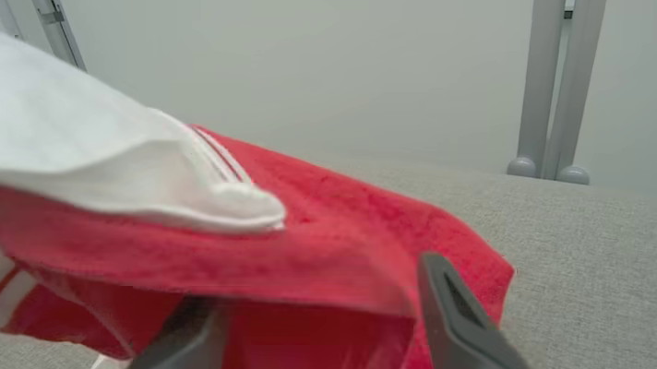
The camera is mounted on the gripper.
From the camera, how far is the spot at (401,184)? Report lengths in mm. ~390mm
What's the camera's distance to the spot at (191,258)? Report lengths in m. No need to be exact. ~0.08m
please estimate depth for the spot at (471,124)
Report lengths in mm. ~693mm
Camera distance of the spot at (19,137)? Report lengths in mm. ~76mm
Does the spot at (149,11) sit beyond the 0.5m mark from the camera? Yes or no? yes
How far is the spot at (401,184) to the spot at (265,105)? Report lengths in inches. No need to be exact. ~21in
